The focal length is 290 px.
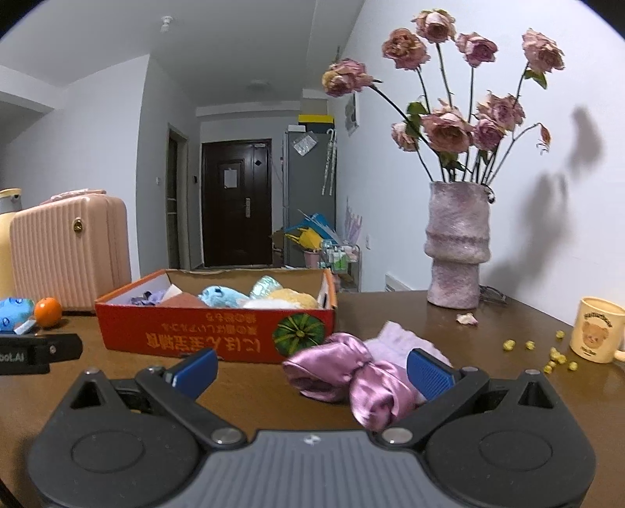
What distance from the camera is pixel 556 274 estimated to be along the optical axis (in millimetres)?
443

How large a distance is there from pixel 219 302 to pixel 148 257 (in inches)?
110.15

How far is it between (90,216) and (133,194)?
2.408 m

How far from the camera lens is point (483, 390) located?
0.249 ft

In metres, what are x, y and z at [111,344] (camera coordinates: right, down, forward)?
(-0.285, 0.088, 0.332)

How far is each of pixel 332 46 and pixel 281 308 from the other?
2.911 m

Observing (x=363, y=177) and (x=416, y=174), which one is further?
(x=363, y=177)

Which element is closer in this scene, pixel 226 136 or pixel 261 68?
pixel 261 68

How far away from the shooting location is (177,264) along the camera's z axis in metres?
3.797

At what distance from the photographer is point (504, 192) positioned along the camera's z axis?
0.594 m

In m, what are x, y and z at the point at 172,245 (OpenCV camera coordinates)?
(-1.908, -0.496, 3.607)

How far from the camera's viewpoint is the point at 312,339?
0.324 metres

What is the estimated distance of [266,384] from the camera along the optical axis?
293 millimetres

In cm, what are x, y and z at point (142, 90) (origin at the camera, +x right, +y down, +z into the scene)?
(-169.5, -190.2, 205.1)

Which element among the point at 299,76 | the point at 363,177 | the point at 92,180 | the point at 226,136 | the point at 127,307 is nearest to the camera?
the point at 127,307

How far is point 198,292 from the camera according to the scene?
0.546 metres

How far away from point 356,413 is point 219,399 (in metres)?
0.136

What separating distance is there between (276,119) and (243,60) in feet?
5.766

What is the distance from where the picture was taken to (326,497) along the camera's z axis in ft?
0.130

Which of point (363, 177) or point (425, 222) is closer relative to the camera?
point (425, 222)

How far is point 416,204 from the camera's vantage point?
116.3 centimetres

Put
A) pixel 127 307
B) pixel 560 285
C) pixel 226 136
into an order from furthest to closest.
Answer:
pixel 226 136
pixel 560 285
pixel 127 307

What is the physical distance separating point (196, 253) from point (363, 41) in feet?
12.466
